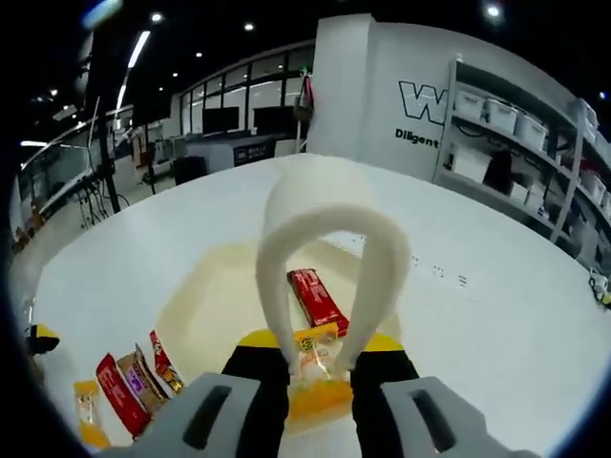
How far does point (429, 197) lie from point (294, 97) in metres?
3.318

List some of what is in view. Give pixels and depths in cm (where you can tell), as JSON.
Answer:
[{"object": "yellow-wrapped snack", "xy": [319, 367]}, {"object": "cream container", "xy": [205, 305], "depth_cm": 17.0}, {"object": "red packet", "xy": [319, 297], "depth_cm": 18.4}]

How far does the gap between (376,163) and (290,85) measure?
2147mm

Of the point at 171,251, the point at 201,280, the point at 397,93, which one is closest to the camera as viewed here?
the point at 201,280

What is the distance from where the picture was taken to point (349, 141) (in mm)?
2139

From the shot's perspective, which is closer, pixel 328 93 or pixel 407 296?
pixel 407 296

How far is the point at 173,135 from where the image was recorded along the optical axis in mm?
3580

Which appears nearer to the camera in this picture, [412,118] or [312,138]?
[412,118]

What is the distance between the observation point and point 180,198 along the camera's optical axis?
403mm

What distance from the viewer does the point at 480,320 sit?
0.578 feet

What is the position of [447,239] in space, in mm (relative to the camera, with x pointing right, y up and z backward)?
(253, -1, -334)

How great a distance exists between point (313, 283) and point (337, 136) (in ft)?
7.736

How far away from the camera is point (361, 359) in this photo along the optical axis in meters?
0.076

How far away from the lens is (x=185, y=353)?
117mm

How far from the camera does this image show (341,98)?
1921 mm

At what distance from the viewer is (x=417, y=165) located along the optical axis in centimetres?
209.3

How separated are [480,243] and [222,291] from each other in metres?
0.481

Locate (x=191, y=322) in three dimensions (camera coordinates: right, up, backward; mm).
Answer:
(-116, -76, -148)
